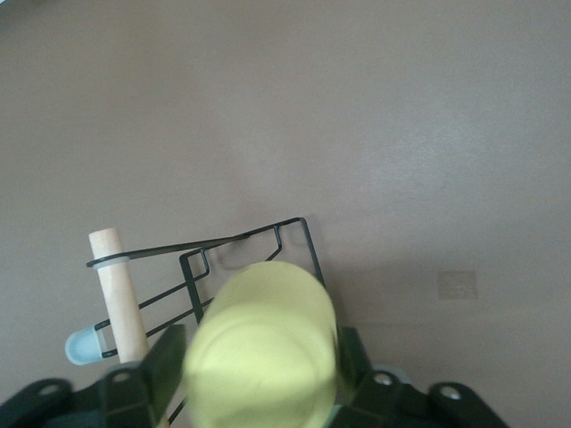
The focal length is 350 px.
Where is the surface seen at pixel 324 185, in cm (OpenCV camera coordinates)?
(3.3, -2.7, 31.3)

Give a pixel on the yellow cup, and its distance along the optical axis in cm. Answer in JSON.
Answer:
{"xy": [264, 348], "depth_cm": 12.5}

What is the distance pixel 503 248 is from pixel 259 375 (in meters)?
0.239

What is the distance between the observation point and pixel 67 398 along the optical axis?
4.06 inches

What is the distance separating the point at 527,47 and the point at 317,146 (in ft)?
0.601

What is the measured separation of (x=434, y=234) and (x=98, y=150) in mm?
355

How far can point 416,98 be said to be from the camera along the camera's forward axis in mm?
293

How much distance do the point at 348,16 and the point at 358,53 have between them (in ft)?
0.119

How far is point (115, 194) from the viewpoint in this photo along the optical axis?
0.373m

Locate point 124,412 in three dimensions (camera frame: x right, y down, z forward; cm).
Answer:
(-4.4, 5.3, 9.2)

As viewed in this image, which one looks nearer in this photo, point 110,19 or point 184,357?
point 184,357

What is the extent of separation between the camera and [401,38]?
29.6cm

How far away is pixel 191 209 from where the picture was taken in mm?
348

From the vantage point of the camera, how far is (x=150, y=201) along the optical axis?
36.1cm

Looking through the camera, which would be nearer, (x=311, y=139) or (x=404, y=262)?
(x=404, y=262)

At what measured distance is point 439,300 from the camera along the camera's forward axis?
0.941ft

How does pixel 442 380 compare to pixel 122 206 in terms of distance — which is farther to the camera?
pixel 122 206

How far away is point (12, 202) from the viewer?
41.2cm
